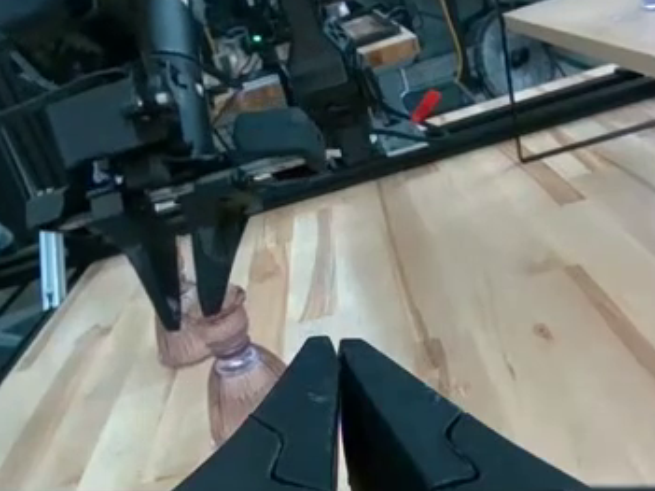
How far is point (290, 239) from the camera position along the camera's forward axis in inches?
25.01

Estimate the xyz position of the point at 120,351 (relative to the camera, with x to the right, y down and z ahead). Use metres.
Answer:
(-0.182, 0.093, 0.518)

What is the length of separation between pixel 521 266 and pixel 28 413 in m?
0.40

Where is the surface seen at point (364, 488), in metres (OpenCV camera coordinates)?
(0.005, 0.035, 0.087)

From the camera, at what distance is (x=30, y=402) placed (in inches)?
19.04

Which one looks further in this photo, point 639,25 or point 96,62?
point 639,25

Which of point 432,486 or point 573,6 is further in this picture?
point 573,6

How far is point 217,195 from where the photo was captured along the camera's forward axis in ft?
1.05

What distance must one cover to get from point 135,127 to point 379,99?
1.668ft

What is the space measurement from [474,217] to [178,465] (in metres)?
0.34

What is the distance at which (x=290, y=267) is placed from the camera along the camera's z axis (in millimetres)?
573

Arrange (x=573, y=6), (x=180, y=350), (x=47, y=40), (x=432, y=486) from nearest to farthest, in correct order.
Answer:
(x=432, y=486) → (x=47, y=40) → (x=180, y=350) → (x=573, y=6)

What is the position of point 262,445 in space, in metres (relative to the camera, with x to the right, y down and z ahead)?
(-0.007, 0.022, 0.066)

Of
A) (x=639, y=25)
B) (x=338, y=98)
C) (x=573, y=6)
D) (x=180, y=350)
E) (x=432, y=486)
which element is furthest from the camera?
(x=338, y=98)

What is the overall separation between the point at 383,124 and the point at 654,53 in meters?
0.45

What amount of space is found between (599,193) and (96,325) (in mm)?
478

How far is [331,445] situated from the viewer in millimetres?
67

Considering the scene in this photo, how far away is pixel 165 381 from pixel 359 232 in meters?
0.24

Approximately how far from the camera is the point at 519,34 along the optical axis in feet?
1.79

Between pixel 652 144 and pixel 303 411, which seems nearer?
pixel 303 411

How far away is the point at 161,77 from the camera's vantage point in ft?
1.03

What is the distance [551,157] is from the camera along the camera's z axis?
0.63 metres

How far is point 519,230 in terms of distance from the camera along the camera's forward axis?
0.51m
